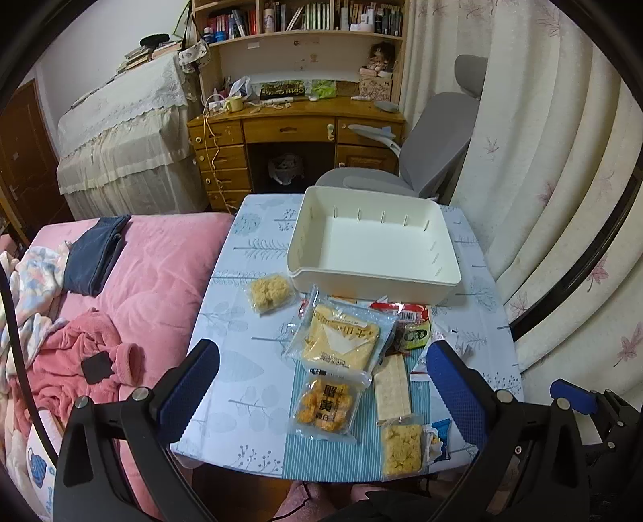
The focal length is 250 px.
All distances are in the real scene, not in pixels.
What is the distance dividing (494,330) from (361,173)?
0.933 meters

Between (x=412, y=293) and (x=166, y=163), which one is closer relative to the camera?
(x=412, y=293)

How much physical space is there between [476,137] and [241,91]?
4.205ft

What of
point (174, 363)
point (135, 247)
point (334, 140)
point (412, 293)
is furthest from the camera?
point (334, 140)

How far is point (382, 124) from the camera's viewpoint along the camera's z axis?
1045mm

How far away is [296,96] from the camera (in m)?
1.185

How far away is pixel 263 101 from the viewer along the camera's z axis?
1.119m

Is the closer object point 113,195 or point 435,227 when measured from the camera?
point 435,227

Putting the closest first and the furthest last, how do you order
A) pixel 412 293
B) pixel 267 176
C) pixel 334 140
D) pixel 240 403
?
1. pixel 240 403
2. pixel 412 293
3. pixel 334 140
4. pixel 267 176

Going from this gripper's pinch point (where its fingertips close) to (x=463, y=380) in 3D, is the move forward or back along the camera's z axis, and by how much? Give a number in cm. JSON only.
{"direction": "back", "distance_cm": 5.5}

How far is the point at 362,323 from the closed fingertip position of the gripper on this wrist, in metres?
0.245

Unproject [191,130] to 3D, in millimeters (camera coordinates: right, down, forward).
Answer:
(-722, -794, 1078)

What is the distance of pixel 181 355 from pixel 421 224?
0.704 metres

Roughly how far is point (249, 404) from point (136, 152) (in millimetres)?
1554

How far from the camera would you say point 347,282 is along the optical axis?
16.53 inches

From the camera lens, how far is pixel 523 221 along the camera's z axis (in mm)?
384

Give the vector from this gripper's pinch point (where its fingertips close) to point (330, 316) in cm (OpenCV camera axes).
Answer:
(1.5, 3.3, 24.7)

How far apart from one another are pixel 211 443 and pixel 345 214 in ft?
1.856

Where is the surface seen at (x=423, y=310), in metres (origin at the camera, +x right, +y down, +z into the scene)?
(0.196, 0.072, 0.438)

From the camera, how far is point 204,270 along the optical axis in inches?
27.59

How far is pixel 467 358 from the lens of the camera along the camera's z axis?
388mm

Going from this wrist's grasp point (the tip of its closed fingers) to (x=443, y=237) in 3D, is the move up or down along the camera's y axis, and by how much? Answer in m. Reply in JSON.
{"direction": "up", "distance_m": 0.110}

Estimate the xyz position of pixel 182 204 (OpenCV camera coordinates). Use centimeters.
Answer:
(-89.0, -43.8, 138.1)

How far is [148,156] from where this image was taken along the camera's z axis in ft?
3.598

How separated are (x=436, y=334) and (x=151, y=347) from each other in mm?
656

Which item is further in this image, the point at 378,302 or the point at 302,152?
the point at 302,152

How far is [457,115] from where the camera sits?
60.2cm
